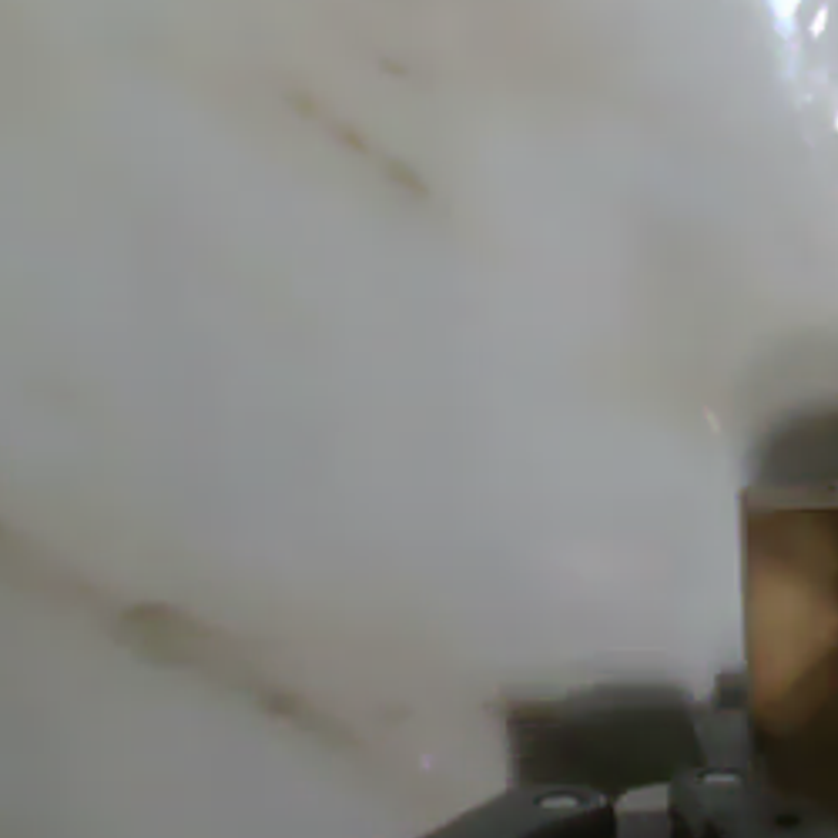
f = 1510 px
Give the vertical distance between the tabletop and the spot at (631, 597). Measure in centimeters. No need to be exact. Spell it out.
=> zero centimetres
